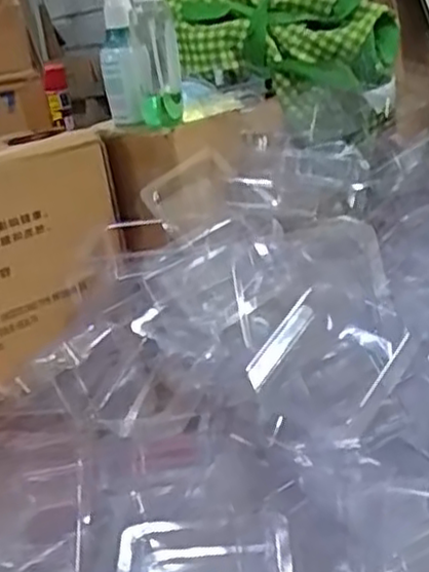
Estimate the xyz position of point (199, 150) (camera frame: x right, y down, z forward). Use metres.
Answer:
(-0.012, -0.107, 0.582)

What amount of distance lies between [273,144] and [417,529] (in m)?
0.327

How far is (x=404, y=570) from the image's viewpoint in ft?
1.372

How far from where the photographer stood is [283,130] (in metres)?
0.616

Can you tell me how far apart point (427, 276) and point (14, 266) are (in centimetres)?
30.9

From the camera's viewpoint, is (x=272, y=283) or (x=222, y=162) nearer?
(x=272, y=283)

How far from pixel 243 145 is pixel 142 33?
0.120 m

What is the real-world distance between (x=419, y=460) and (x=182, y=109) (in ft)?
1.103

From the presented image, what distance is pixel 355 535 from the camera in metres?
0.439

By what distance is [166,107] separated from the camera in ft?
1.937

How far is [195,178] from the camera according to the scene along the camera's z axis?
57.9cm

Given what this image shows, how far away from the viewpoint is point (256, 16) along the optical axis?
67.5 centimetres

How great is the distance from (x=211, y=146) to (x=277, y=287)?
16.7 cm

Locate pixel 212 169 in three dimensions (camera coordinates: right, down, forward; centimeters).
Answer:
(-0.1, -9.2, 58.5)

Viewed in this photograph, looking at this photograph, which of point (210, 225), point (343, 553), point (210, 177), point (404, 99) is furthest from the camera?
point (404, 99)

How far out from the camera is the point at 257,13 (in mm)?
679

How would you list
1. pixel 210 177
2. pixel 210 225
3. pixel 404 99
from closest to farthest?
1. pixel 210 225
2. pixel 210 177
3. pixel 404 99

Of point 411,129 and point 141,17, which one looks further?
point 411,129

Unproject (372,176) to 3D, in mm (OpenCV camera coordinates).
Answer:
(126, -88, 590)

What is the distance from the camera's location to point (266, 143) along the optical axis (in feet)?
2.013

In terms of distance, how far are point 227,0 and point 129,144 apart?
194 mm

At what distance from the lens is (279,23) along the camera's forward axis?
66.3 cm
